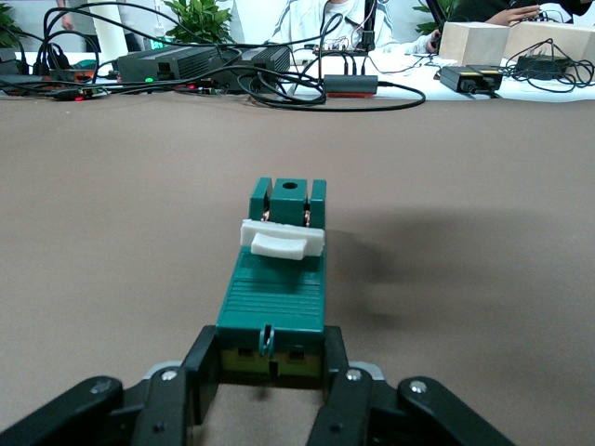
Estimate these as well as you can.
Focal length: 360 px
Pixel (439, 343) and pixel (282, 400): which of them is farther from the lens? Tell me briefly.
Answer: I'd go with pixel (439, 343).
What distance is there between pixel (439, 343) and pixel (236, 95)? Tell me briefly.
Answer: Roughly 0.566 m in a straight line.
quick q: pixel (236, 95) farther from cam than pixel (443, 112)? Reply YES or NO.
Answer: YES
Which would the camera see as farther away: pixel (549, 373) or pixel (212, 259)? Tell me briefly.
Answer: I'd go with pixel (212, 259).
Find the depth of pixel (450, 222). Tell me briefly.
Answer: Looks like 0.264 m.
